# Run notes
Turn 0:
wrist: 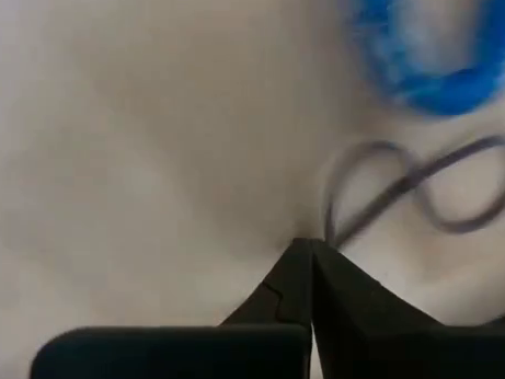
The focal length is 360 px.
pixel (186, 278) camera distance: 0.113 m
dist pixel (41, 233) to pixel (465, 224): 0.130 m
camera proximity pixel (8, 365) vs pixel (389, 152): Pixel (389, 152)
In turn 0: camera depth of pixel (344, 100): 0.092 m
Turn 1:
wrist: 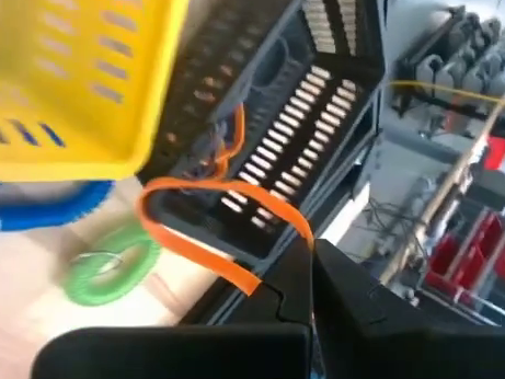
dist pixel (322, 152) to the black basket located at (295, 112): 0.034 m
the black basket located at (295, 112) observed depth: 0.240 m
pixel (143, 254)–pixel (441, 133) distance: 2.973 m
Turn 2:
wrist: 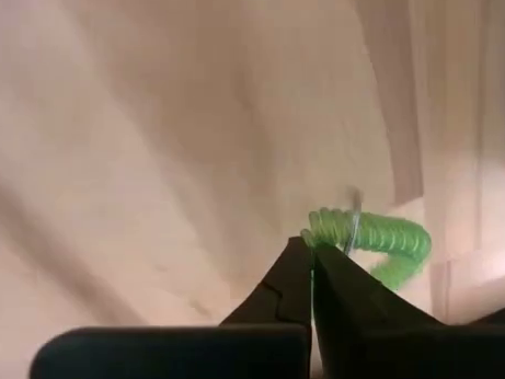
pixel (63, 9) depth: 0.092 m
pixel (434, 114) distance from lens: 0.126 m
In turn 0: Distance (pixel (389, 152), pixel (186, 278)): 0.072 m
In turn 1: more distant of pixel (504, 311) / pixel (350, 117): Pixel (504, 311)
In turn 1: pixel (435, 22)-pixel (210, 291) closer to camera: Pixel (210, 291)
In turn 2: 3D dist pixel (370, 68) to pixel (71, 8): 0.087 m
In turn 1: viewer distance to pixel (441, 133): 2.693 m
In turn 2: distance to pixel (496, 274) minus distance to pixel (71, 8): 0.094 m
